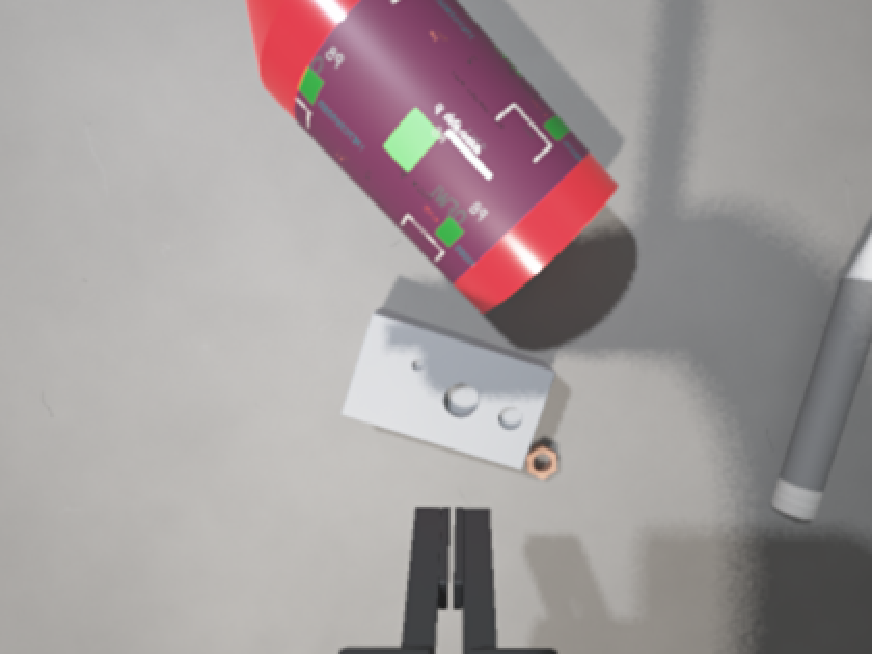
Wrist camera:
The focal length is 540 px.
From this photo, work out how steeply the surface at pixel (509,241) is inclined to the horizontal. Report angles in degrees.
20
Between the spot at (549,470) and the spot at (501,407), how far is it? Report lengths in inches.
1.8
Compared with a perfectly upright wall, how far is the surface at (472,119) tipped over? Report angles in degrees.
82
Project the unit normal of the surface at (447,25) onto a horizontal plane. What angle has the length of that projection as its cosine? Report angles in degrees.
54
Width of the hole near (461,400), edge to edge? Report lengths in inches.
0.5
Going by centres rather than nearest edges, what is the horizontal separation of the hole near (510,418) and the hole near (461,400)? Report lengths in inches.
0.8
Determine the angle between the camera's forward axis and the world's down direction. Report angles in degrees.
6
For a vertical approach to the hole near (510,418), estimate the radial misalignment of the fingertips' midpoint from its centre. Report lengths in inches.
1.0
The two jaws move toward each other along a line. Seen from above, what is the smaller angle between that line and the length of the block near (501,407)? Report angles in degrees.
17
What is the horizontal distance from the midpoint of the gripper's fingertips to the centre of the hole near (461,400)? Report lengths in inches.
0.6
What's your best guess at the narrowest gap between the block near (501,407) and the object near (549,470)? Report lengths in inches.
0.2
